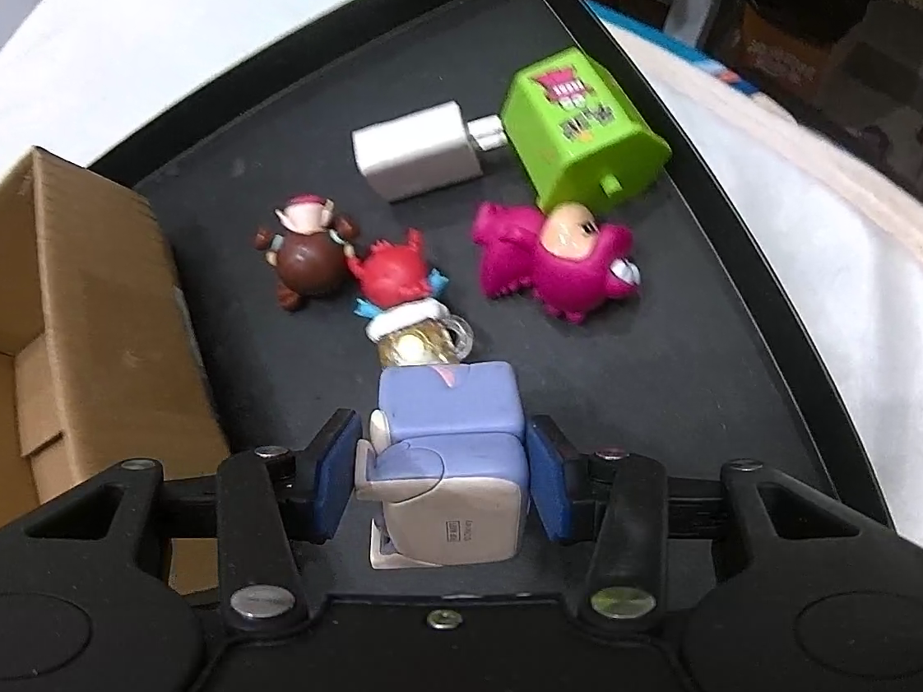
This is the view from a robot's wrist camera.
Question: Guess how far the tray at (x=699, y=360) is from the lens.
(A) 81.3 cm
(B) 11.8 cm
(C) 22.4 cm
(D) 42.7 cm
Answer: C

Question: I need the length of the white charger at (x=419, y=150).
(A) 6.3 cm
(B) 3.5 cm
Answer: A

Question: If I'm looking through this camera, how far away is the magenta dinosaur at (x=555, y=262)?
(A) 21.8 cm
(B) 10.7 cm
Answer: A

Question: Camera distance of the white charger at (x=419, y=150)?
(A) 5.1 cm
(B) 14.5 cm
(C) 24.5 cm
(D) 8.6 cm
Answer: C

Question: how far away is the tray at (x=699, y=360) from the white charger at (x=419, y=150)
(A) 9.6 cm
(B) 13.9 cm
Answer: B

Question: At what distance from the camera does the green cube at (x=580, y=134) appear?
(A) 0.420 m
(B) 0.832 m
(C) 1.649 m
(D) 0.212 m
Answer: D

